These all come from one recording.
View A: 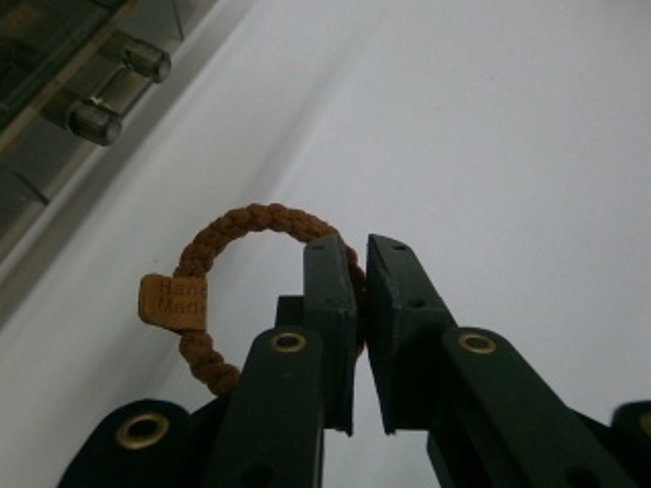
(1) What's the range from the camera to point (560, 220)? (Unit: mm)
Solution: That's 223mm.
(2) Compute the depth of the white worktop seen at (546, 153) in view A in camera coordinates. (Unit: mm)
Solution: Depth: 237mm.
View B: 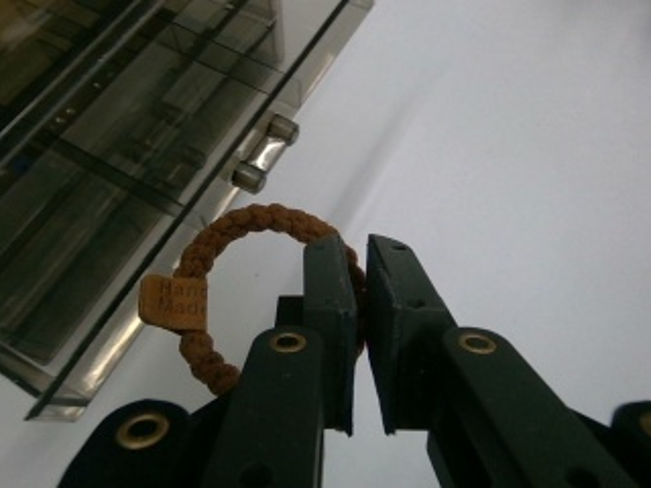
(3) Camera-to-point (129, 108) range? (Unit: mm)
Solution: Roughly 199mm from the viewpoint.
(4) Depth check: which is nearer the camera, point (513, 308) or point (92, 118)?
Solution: That would be point (92, 118).
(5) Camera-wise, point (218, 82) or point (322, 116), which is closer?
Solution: Pretty sure it's point (218, 82).
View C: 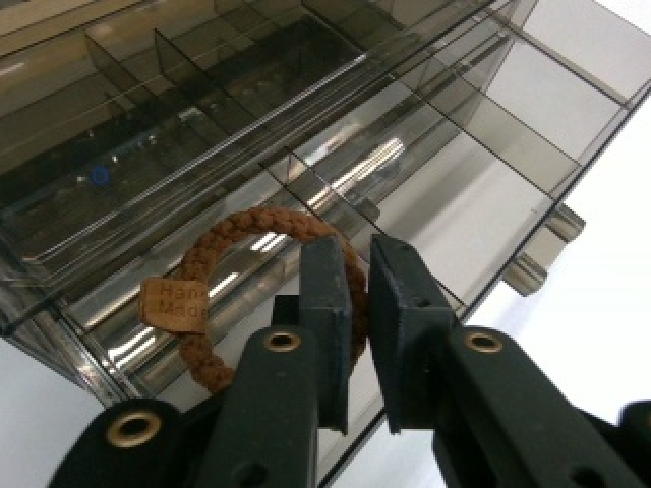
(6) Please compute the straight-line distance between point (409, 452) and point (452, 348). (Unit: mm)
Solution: I get 136mm.
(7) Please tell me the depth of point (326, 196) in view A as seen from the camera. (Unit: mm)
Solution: The camera is 217mm from point (326, 196) in view A.
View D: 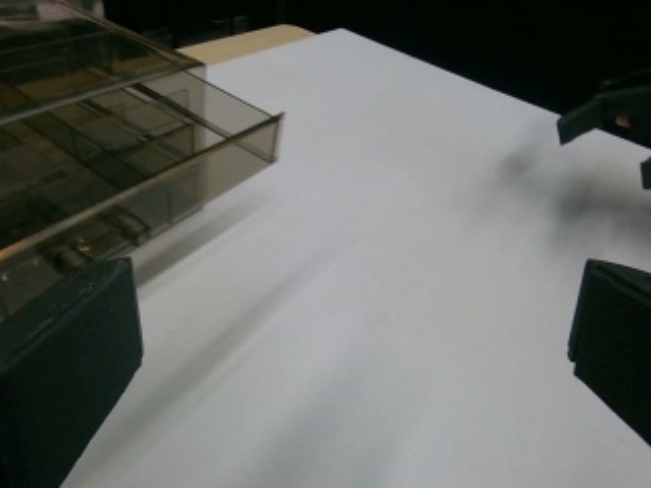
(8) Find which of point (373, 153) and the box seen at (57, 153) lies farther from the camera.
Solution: Point (373, 153) is farther.
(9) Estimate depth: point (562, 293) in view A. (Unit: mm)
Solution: The depth is 209mm.
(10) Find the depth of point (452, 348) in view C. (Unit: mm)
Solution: It's roughly 69mm from the lens.
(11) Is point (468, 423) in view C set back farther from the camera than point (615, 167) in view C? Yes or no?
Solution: No.
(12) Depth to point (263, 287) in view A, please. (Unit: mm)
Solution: The camera is 198mm from point (263, 287) in view A.
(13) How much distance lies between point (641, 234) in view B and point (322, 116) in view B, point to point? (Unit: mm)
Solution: Looks like 206mm.
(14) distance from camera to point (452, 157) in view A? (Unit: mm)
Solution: That's 231mm.
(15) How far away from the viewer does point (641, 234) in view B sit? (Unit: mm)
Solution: 264mm or so.
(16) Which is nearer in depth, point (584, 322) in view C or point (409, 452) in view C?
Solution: It's point (409, 452) in view C.
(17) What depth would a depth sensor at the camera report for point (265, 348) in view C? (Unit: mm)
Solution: Looks like 68mm.
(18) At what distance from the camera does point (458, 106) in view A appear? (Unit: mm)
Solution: I'd say 243mm.
